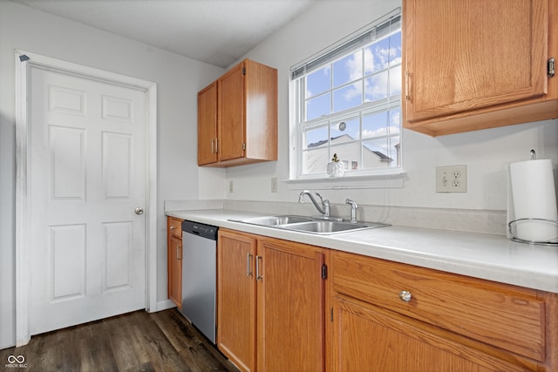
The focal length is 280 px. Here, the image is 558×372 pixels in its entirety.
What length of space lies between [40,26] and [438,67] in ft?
9.23

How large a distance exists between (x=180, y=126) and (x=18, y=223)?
4.90ft

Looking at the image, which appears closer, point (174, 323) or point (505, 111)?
point (505, 111)

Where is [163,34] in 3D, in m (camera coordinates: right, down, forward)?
(-1.03, -1.35, 2.50)

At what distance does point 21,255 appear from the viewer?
2.06m

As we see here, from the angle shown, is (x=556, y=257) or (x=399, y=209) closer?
(x=556, y=257)

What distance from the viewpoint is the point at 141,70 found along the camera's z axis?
2.65 metres

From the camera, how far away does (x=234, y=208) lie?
9.58ft

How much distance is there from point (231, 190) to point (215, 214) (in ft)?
2.34

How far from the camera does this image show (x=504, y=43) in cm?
95

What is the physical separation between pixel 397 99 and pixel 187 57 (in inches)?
87.9

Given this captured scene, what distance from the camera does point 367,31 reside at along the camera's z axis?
5.77 feet

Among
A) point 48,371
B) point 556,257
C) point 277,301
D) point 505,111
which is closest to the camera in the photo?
point 556,257

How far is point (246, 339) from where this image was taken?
5.17ft

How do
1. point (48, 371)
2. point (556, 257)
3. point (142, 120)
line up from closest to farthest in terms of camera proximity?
1. point (556, 257)
2. point (48, 371)
3. point (142, 120)

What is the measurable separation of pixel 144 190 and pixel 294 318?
6.70ft

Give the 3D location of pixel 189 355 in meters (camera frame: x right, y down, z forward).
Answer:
(-0.60, 1.14, 1.89)

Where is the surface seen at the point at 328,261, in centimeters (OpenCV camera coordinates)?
(20, 31, 114)

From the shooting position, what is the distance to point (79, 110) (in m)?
2.38

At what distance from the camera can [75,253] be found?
234 centimetres

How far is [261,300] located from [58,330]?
6.28 ft

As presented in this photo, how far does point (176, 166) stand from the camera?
9.27 ft
